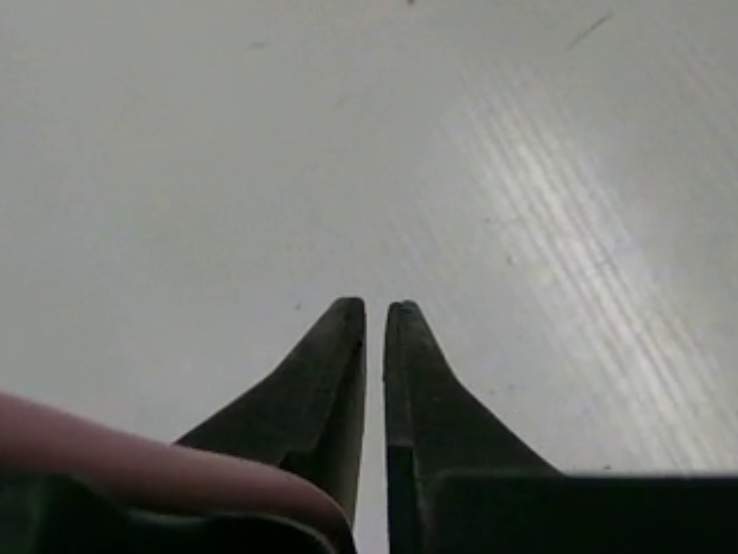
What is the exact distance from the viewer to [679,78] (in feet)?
0.925

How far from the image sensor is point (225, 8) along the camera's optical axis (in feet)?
1.213

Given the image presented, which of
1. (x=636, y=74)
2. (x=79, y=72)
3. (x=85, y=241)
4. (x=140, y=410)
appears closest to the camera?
(x=636, y=74)

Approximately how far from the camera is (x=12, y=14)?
42.2cm

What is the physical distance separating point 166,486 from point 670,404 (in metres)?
0.215

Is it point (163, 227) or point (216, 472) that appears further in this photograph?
point (163, 227)

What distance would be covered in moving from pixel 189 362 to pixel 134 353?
0.081 ft

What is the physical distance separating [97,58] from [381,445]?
1.132 ft

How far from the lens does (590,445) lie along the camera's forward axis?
26.2 centimetres

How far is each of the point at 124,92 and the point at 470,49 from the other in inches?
5.98

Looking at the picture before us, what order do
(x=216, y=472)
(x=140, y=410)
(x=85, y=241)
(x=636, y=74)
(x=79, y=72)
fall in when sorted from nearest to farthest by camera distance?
(x=216, y=472)
(x=636, y=74)
(x=140, y=410)
(x=85, y=241)
(x=79, y=72)

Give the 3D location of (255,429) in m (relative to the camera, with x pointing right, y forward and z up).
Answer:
(-0.011, 0.092, -0.015)

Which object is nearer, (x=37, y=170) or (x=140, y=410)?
(x=140, y=410)

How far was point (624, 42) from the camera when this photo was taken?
0.963ft

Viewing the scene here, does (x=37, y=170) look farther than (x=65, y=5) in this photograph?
No

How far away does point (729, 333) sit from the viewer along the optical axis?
255 millimetres

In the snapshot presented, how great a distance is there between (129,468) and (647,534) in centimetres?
4.4

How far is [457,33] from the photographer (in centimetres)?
32.1

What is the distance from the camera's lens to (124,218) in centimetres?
35.8

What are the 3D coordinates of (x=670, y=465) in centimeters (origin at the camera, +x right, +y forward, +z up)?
(8.4, 25.2, -5.3)

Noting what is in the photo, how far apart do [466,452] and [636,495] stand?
0.052m

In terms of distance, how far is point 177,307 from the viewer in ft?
1.099

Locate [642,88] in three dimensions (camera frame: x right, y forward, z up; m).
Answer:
(0.089, 0.286, 0.062)
